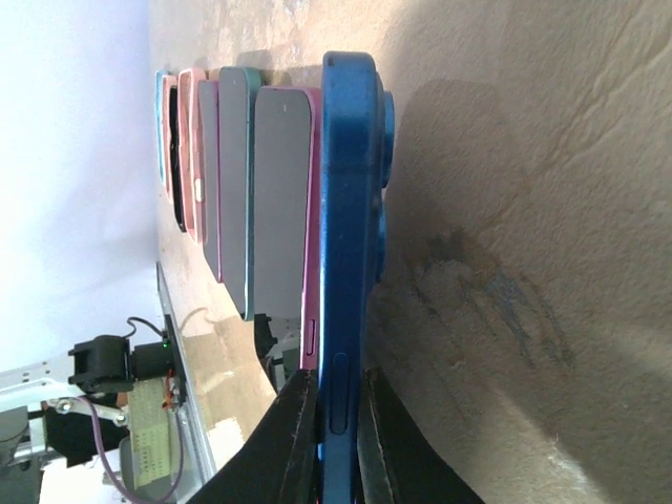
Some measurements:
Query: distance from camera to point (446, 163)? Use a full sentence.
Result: Point (446, 163) has a depth from the camera of 9.9 centimetres.
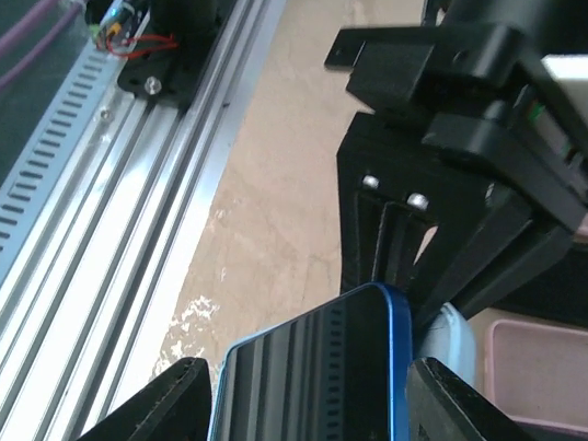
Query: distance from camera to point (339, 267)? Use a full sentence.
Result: Point (339, 267) has a depth from the camera of 35.4 centimetres.
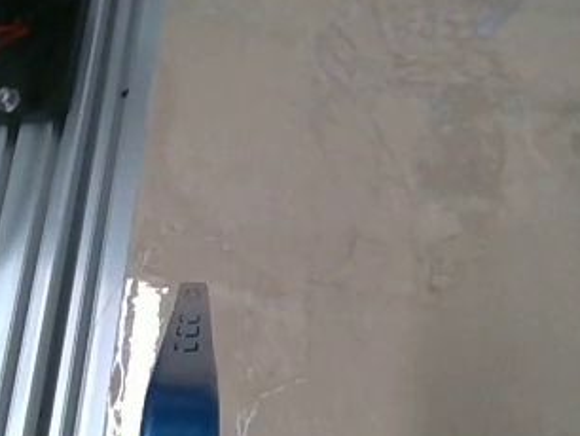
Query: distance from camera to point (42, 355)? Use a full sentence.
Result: Point (42, 355) has a depth from the camera of 36.1 centimetres.
